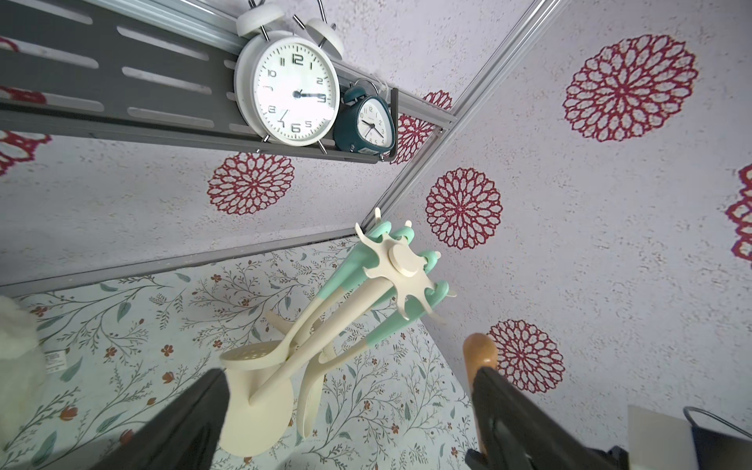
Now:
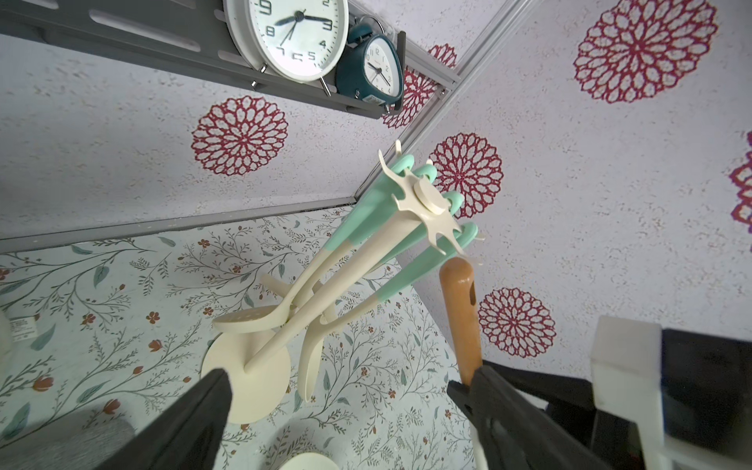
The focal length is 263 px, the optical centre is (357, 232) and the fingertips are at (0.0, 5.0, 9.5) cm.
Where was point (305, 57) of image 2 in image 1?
[302, 126]
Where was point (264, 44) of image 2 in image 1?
[267, 120]
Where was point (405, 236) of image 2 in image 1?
[385, 290]
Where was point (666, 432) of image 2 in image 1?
out of view
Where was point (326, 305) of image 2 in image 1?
[324, 343]
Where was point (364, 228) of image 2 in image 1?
[351, 279]
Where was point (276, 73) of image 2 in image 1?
[277, 141]
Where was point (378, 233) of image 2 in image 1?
[362, 287]
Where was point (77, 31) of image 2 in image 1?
[116, 126]
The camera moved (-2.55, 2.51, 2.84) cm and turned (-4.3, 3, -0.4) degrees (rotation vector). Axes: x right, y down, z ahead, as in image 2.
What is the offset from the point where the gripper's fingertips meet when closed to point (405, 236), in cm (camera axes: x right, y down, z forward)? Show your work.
In image 1: (385, 290)
Lens distortion: small
With the camera's turn undone = (385, 290) rotated by (4.3, -3, 0.4) degrees = (371, 270)
Disparity in x = 371 - 405 = -34 px
Pixels from centre = 371 - 357 = 14 px
Depth = (focal length * move right - pixels from centre * move ahead) / disparity = (263 * (-2.55) - 14 * 2.84) / (-34) = (-670.65 - 39.76) / (-34) = -710.41 / (-34) = 20.9 cm
Right of the camera = (x - centre x) * depth / focal length = (405 - 357) * 20.9 / 263 = 3.8 cm
Down from the camera = (y - centre y) * depth / focal length = (236 - 232) * 20.9 / 263 = 0.3 cm
From the fingertips = (right, down, depth) - fingertips = (3.8, 0.3, 20.9) - (0.0, 5.0, 9.5) = (3.8, -4.7, 11.4) cm
Between the fingers? no
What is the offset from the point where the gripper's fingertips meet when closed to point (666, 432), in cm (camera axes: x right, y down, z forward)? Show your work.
In image 1: out of view, so can't triangulate
Depth: about 11.4 cm
Right of the camera: about 13.4 cm
Down from the camera: about 8.1 cm
From the fingertips = (right, down, depth) - fingertips = (13.4, 8.1, 11.4) - (0.0, 5.0, 9.5) = (13.4, 3.1, 1.9) cm
Between the fingers? no
